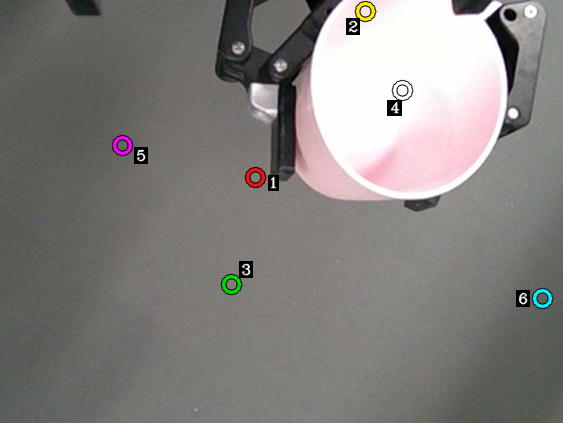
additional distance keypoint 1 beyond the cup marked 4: 38 cm
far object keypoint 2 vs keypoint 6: keypoint 6
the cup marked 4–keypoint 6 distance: 47 cm
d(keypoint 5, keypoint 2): 45 cm
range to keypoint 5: 63 cm
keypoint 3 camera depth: 60 cm
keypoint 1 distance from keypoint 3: 12 cm
